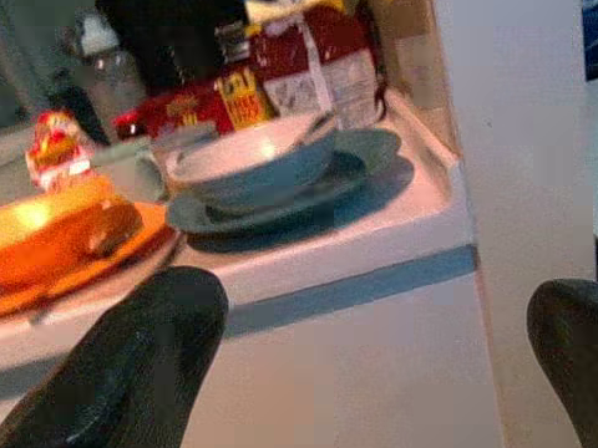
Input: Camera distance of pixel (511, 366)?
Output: 0.434 metres
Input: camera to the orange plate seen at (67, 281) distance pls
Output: 0.463 metres
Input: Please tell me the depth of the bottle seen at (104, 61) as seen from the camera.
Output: 0.807 metres
